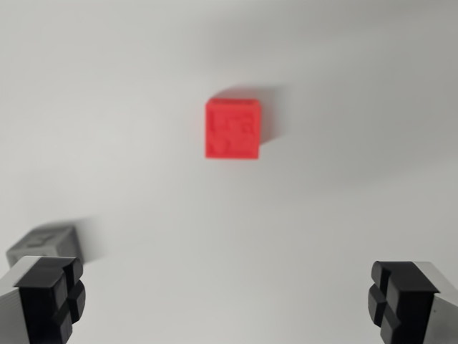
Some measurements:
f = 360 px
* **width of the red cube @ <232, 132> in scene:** 0.053 m
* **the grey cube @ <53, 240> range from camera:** 0.404 m
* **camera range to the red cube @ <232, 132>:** 0.357 m
